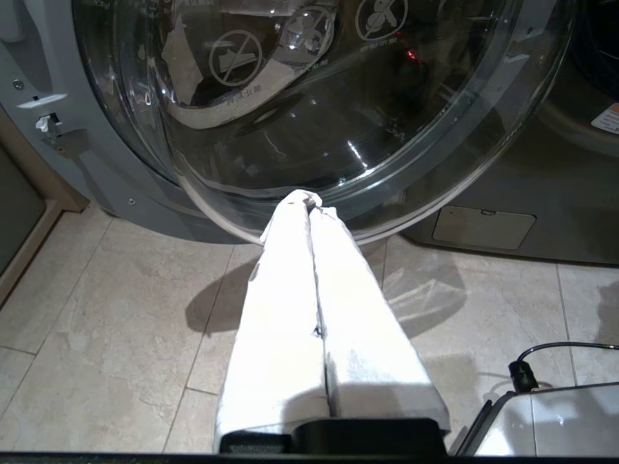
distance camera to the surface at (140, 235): 1.027 m.
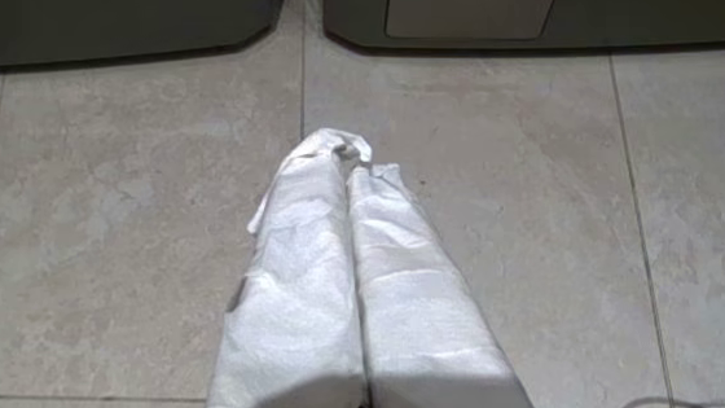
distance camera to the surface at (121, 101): 0.938 m.
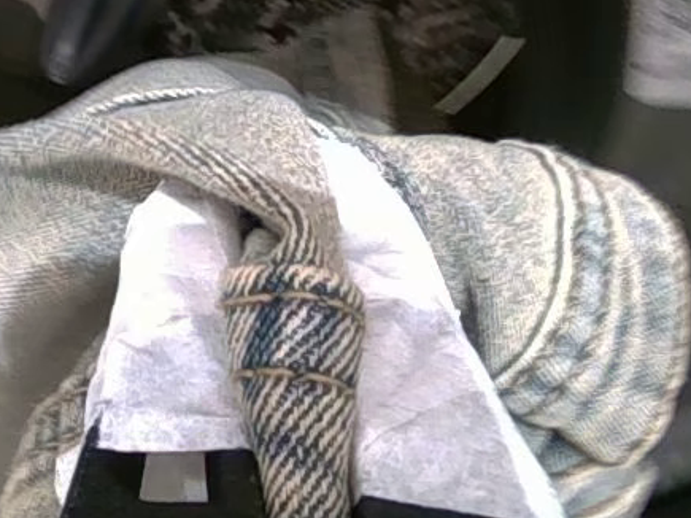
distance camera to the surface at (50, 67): 0.696 m.
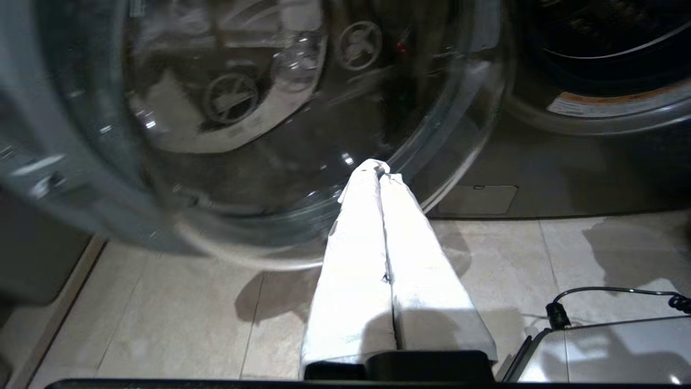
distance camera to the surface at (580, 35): 0.902 m.
